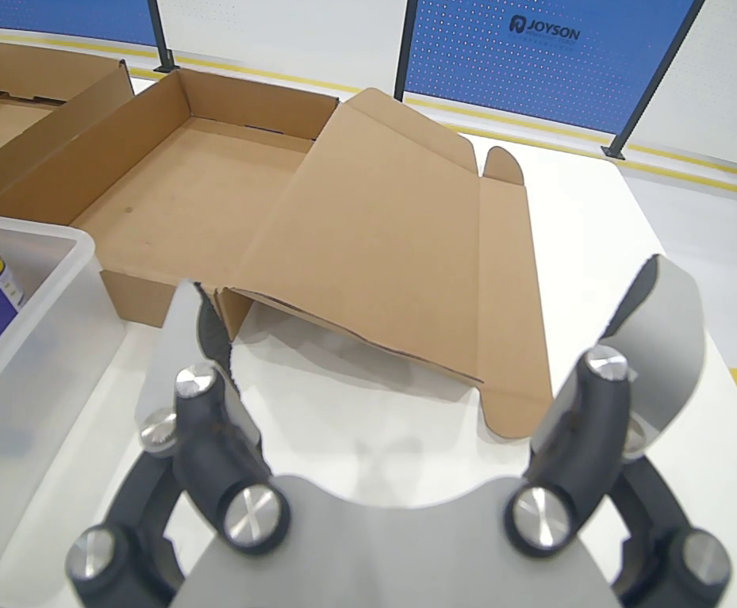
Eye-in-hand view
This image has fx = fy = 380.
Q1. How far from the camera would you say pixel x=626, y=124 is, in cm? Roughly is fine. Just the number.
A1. 208

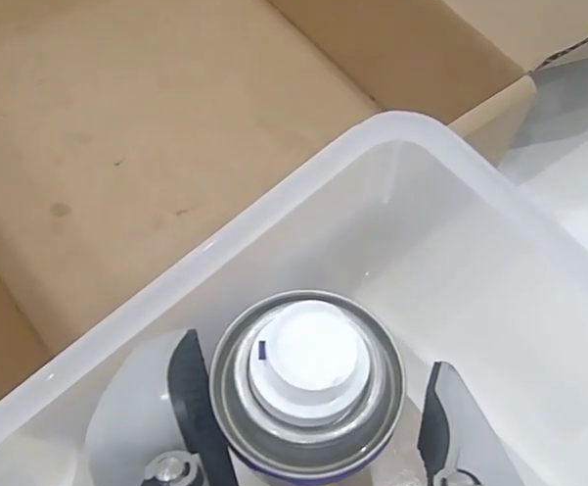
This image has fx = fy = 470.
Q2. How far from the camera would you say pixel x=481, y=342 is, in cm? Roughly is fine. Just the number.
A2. 20

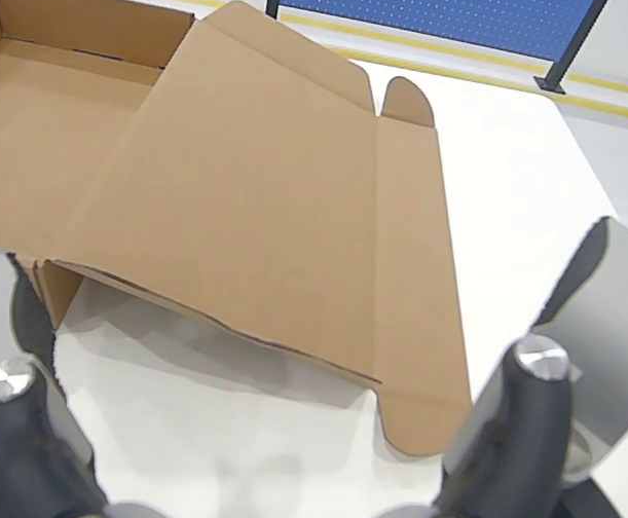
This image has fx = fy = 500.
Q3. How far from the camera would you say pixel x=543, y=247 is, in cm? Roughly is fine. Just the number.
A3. 44

